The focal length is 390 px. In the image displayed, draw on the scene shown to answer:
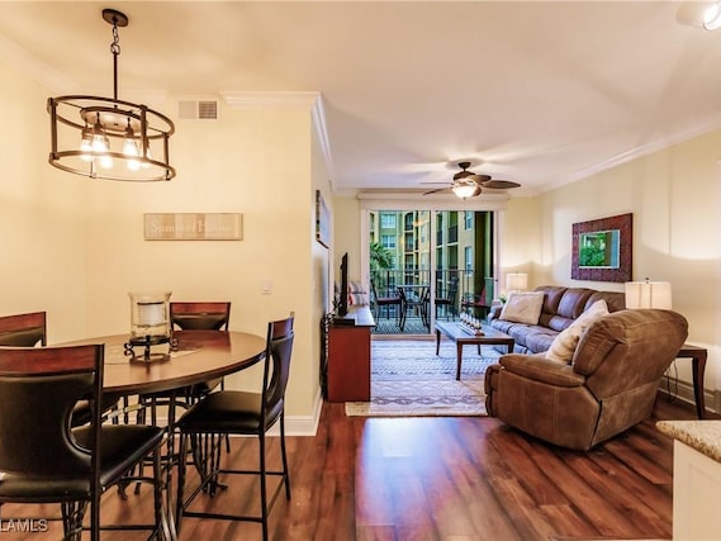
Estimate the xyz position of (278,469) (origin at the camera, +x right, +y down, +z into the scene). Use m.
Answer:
(-0.53, 1.30, 2.54)

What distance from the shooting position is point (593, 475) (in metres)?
2.39

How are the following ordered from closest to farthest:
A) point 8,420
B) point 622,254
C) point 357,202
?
point 8,420 → point 622,254 → point 357,202

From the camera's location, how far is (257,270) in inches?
120

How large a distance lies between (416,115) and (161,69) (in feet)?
6.43

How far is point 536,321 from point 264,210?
13.8 ft

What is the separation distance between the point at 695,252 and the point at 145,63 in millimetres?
4780

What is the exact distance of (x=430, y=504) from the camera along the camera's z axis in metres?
2.12

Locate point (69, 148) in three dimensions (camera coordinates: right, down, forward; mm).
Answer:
(-2123, -888, 2869)

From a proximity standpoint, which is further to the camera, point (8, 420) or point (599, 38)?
point (599, 38)

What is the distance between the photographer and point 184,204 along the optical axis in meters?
3.03

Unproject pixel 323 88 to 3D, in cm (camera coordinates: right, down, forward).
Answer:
(-27, -134, 286)

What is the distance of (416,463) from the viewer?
8.44 feet

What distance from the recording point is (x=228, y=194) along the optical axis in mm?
3030

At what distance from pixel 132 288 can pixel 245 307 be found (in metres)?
0.88

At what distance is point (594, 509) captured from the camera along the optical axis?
6.74ft

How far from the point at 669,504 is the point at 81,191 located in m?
4.31

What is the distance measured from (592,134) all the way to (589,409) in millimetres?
2733

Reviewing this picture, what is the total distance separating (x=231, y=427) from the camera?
190 cm

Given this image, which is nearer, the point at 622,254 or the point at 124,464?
the point at 124,464

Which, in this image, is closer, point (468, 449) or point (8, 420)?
point (8, 420)

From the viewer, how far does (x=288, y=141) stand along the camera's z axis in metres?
3.03

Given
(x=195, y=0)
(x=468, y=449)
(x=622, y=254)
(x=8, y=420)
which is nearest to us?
(x=8, y=420)
